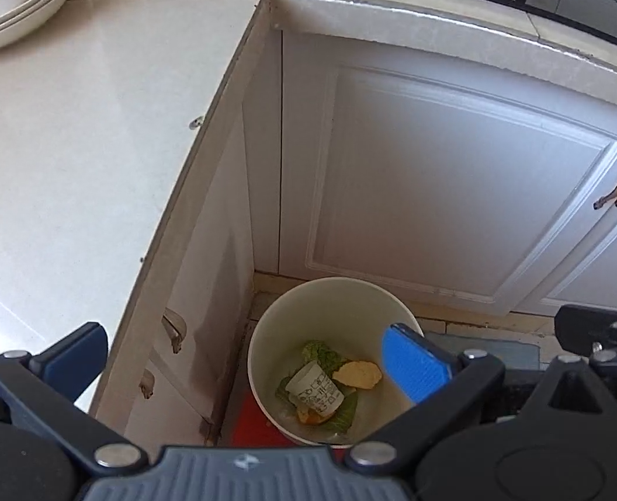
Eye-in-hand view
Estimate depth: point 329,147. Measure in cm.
65.9 centimeters

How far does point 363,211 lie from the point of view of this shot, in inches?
30.7 inches

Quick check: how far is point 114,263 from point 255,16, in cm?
27.3 centimeters

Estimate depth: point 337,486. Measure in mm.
56 millimeters

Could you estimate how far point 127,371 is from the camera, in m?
0.211 meters

